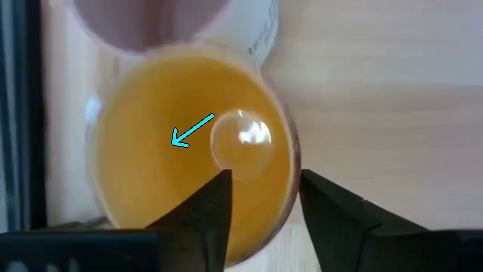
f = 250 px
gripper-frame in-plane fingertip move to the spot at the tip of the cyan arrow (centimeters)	4.5 to the left and 1.1 up
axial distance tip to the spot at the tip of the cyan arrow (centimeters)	1.8
